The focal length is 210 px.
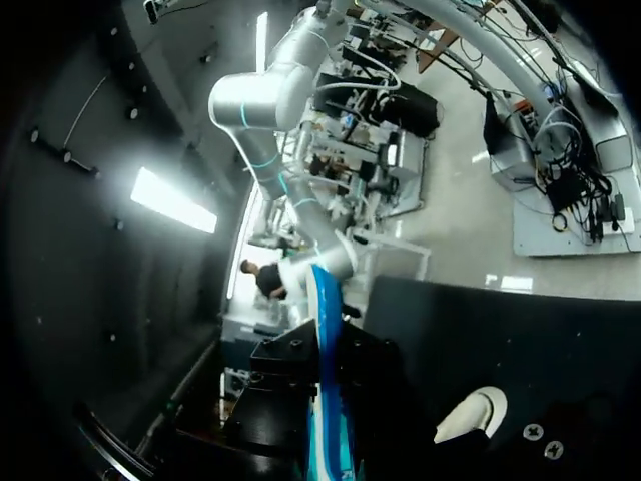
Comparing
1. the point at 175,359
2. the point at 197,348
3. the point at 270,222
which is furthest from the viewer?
the point at 197,348

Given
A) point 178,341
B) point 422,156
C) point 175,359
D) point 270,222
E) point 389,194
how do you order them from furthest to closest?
point 178,341, point 175,359, point 389,194, point 422,156, point 270,222

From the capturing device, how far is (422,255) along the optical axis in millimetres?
1569

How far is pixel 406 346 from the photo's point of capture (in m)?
0.465

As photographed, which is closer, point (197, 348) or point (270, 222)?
point (270, 222)

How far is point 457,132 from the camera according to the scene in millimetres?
1315

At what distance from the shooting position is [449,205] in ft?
4.473

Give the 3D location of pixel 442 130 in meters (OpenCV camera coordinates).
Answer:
(1.067, -1.070, 1.531)

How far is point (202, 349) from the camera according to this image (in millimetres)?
4346

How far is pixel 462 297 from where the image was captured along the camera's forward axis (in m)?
0.339

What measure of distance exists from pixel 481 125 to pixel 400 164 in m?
0.827

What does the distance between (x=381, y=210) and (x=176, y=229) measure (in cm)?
332.1

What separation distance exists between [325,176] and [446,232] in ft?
8.958

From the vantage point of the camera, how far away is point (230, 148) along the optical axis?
4.149 metres

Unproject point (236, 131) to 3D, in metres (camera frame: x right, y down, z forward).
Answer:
(-0.180, -0.230, 0.352)

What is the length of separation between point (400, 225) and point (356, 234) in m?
0.867

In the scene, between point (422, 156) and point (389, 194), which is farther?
point (389, 194)

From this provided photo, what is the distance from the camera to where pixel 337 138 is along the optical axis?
1989 millimetres

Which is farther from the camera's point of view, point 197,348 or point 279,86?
point 197,348

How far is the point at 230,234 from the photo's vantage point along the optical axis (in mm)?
5314

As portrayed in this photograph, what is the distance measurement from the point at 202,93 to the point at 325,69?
2831 mm

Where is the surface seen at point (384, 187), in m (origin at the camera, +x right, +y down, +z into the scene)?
(0.633, -0.648, 2.219)

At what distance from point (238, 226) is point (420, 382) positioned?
571.2 cm
